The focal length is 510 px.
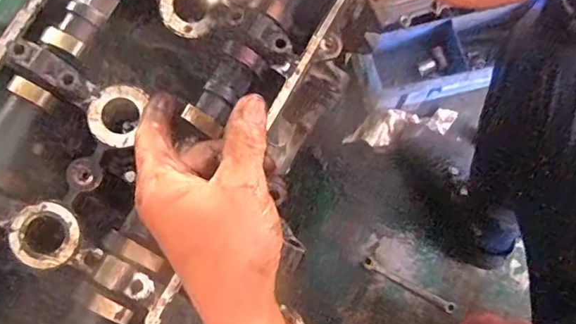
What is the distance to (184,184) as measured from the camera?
263 mm

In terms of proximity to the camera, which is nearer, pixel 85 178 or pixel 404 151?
pixel 85 178

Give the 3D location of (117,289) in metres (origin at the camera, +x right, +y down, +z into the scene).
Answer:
(-0.103, 0.077, 0.302)

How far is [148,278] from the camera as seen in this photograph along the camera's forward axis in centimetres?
32.0

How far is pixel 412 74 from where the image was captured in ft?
2.866

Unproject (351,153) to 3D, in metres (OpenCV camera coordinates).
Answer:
(0.107, -0.012, 0.877)

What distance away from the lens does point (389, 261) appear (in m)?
0.823

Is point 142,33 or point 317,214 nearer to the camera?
point 142,33

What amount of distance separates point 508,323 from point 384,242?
0.219m

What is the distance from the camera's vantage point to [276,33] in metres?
0.334

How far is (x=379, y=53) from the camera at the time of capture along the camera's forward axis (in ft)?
2.823

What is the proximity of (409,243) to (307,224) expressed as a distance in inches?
6.73

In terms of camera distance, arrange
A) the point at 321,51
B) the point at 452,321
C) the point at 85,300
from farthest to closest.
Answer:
the point at 452,321 → the point at 321,51 → the point at 85,300

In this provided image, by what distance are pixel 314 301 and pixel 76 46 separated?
1.922ft

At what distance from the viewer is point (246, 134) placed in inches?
10.79

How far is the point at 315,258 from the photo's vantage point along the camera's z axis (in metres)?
0.813

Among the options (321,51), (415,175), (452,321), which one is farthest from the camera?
(415,175)

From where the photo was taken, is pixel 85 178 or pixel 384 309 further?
pixel 384 309

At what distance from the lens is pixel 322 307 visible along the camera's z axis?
2.589ft

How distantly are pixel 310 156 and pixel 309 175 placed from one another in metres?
0.034

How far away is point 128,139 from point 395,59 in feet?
2.041

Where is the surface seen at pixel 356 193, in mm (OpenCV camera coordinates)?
(114, 54, 859)

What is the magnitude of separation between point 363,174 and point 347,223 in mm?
91
